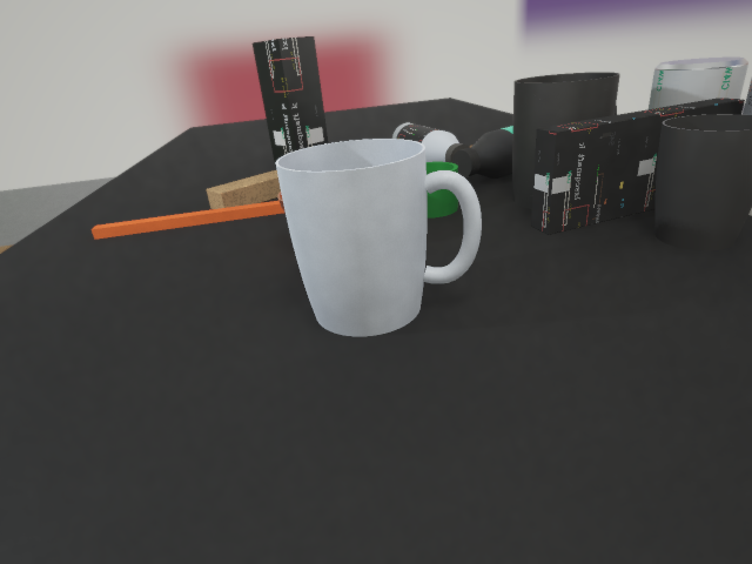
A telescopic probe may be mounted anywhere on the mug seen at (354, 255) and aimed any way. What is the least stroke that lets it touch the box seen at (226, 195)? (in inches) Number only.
9.7
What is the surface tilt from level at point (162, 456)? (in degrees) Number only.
0
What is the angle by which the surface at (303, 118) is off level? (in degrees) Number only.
90
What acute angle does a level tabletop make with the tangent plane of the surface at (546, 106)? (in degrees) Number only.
90
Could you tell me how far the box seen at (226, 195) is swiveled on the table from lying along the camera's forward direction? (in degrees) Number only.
48
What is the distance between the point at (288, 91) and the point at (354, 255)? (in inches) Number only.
15.0
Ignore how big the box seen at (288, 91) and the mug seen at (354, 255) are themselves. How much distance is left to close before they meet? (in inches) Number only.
11.6
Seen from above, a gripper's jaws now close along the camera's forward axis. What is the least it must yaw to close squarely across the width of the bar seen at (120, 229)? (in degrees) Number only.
10
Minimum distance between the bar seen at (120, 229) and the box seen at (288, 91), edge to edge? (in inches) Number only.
3.5
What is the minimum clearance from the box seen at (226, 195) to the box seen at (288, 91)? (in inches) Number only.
0.6
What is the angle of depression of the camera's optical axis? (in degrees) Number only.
26
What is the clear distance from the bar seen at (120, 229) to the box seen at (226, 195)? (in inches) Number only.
0.5
